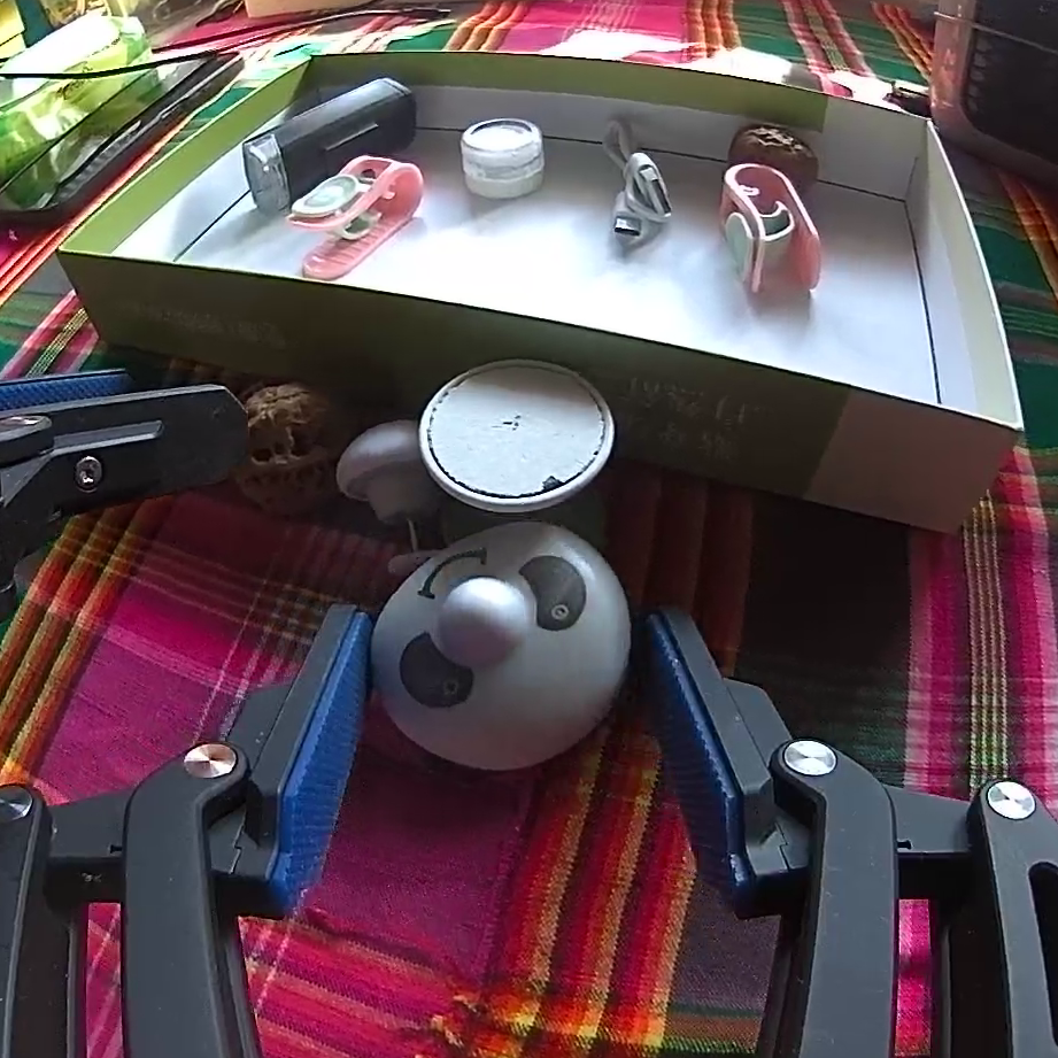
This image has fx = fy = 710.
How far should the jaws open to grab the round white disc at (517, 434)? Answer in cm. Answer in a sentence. Width-wise, the round white disc at (517, 434) comes in at 3.4 cm.
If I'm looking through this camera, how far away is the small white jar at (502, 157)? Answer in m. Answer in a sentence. The distance between the lens and the small white jar at (502, 157) is 0.212 m.
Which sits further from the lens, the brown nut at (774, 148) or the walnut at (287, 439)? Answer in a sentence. Out of the walnut at (287, 439) and the brown nut at (774, 148), the one further from the camera is the brown nut.
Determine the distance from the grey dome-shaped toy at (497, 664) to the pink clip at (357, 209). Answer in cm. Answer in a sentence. distance from the grey dome-shaped toy at (497, 664) to the pink clip at (357, 209) is roughly 14.3 cm
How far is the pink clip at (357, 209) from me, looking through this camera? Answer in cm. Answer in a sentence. The z-distance from the camera to the pink clip at (357, 209) is 19.7 cm.
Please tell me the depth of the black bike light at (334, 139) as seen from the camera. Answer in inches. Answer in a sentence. The black bike light at (334, 139) has a depth from the camera of 8.8 in.
